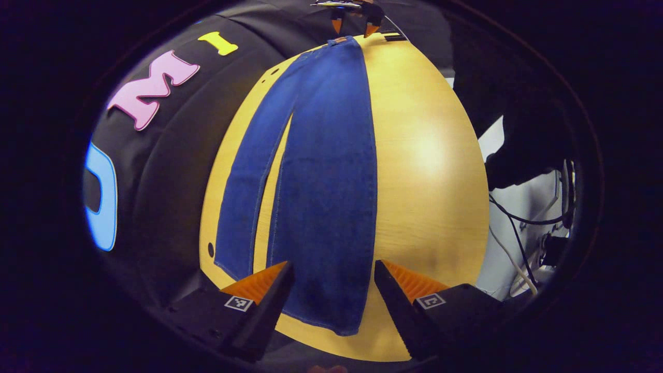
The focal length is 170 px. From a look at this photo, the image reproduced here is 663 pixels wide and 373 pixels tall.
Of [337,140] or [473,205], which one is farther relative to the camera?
[337,140]

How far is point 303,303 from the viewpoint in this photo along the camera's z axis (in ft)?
0.631

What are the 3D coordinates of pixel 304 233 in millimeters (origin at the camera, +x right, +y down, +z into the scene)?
(-38, 73, 228)

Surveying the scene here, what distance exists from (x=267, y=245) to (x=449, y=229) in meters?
0.276

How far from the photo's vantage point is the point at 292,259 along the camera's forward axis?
0.224 metres

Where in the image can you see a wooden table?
(425, 170)

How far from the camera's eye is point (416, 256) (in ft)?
0.520

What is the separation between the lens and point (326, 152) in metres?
0.254

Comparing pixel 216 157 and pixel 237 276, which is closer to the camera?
pixel 237 276

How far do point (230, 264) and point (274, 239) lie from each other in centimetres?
17.9

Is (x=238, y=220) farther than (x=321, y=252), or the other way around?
(x=238, y=220)

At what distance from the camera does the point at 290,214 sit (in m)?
0.250

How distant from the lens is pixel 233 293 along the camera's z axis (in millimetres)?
76

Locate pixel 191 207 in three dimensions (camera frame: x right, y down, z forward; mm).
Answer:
(-479, 71, 416)

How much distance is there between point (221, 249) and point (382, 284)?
38.5 cm

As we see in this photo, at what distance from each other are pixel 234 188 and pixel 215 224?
5.50 inches

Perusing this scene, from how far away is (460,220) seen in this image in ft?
0.475

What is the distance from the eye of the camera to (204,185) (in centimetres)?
46.9
